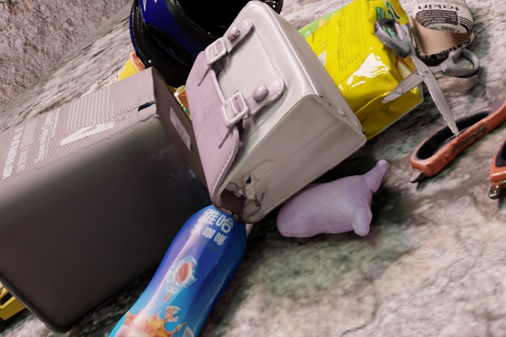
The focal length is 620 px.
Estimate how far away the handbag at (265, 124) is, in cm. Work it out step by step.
Opposite edges: (205, 48), (304, 188)
True size ≈ 16.7 cm
Size in pixels = √((304 − 205)² + (188 − 48)²) = 171 px
Depth = focal length × true size / size in pixels = 620 × 16.7 / 171 = 60.5 cm
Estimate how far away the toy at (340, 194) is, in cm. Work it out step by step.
Opposite edges: (276, 220), (381, 183)
True size ≈ 9.8 cm
Size in pixels = √((381 − 276)² + (220 − 183)²) = 111 px
Depth = focal length × true size / size in pixels = 620 × 9.8 / 111 = 54.7 cm
